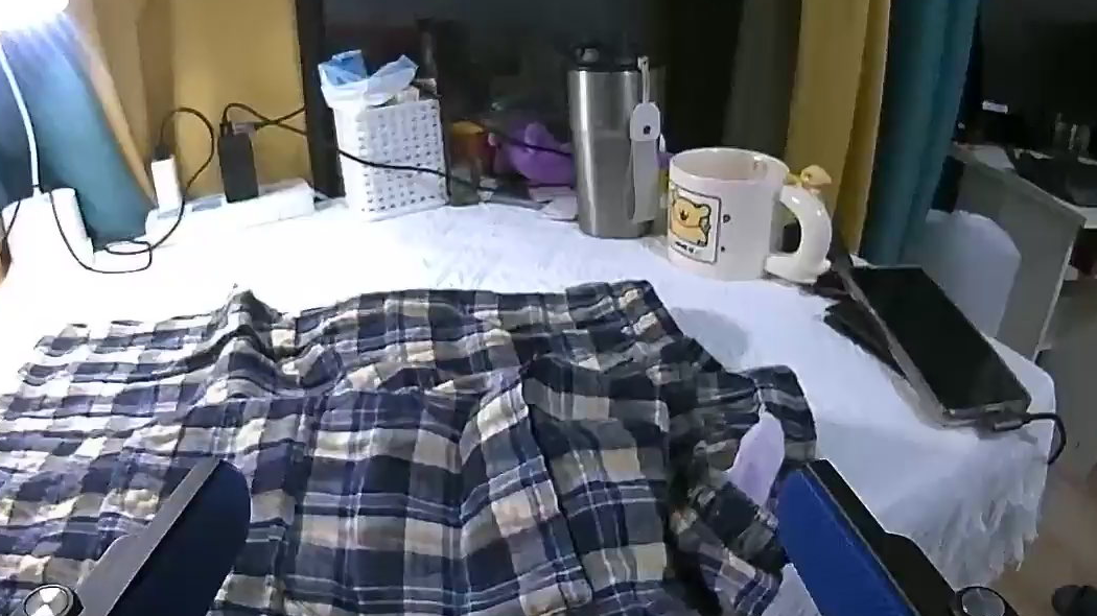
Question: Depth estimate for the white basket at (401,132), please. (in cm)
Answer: Its depth is about 61.0cm.

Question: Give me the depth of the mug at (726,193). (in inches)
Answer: About 17.8in from the camera.

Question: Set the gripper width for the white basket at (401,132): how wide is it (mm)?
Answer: I'd estimate 104mm.

